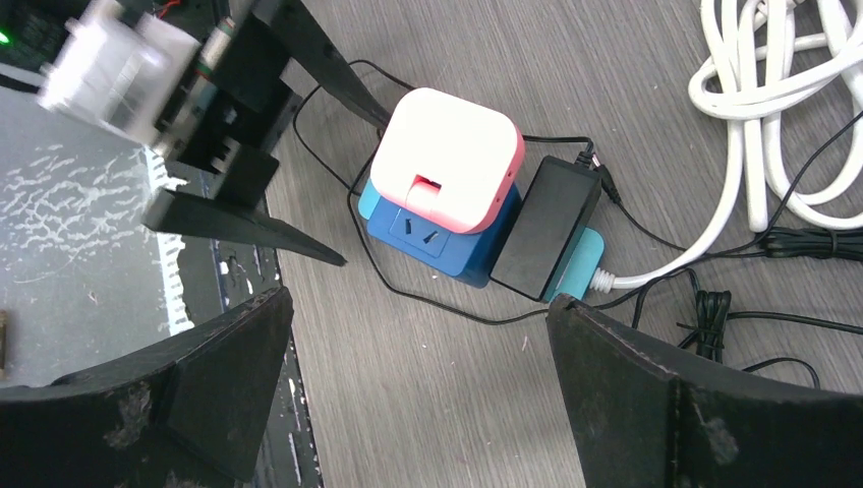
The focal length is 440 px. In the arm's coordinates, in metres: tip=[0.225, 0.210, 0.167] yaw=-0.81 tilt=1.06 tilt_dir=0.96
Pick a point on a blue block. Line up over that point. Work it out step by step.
Blue block: pixel (459, 254)
Going straight down, the gripper lands at: (496, 309)
Gap right in the picture ≈ -0.001 m
Gap up in the picture ≈ 0.025 m
Picture right, in the arm's axes = (cos(yaw), sin(yaw)) = (cos(-0.81), sin(-0.81)) = (0.689, -0.724)
Picture up, in the arm's axes = (-sin(yaw), cos(yaw)) = (0.724, 0.689)
Move = gap right × picture right + gap up × picture up = -0.001 × (0.689, -0.724) + 0.025 × (0.724, 0.689) = (0.017, 0.018) m
New position = tip + move = (0.225, 0.210) + (0.017, 0.018) = (0.242, 0.228) m
Distance to move = √(0.017² + 0.018²) = 0.025 m
Lined up to begin with (within 0.02 m)? 0.025 ≥ 0.02, so no
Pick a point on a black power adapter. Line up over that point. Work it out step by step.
Black power adapter: pixel (562, 197)
Going straight down, the gripper lands at: (496, 309)
Gap right in the picture ≈ 0.047 m
Gap up in the picture ≈ 0.053 m
Picture right, in the arm's axes = (cos(yaw), sin(yaw)) = (cos(-0.81), sin(-0.81)) = (0.689, -0.724)
Picture up, in the arm's axes = (-sin(yaw), cos(yaw)) = (0.724, 0.689)
Move = gap right × picture right + gap up × picture up = 0.047 × (0.689, -0.724) + 0.053 × (0.724, 0.689) = (0.071, 0.002) m
New position = tip + move = (0.225, 0.210) + (0.071, 0.002) = (0.296, 0.212) m
Distance to move = √(0.071² + 0.002²) = 0.071 m
Lined up to begin with (within 0.02 m)? 0.071 ≥ 0.02, so no
